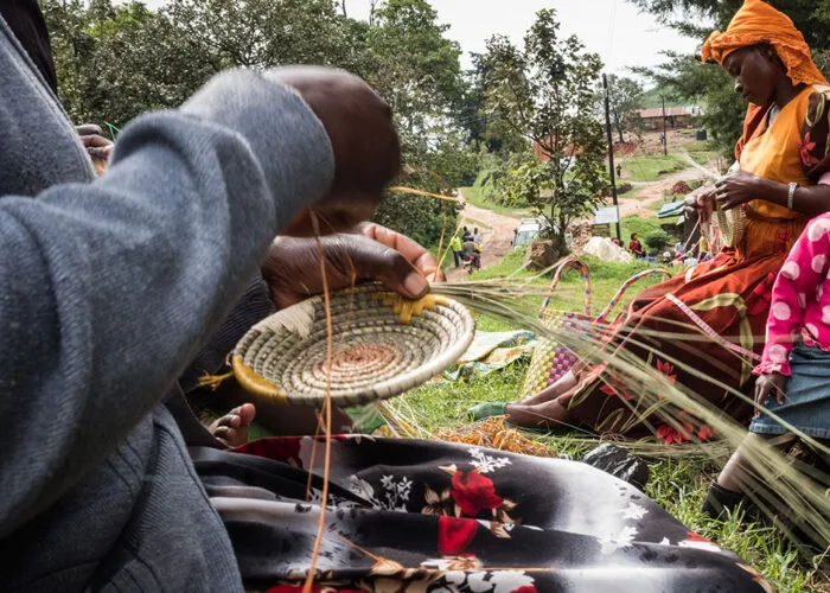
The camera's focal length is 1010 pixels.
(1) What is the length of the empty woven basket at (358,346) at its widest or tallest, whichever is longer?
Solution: 22.7 centimetres.
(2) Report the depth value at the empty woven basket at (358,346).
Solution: 96.5 centimetres.
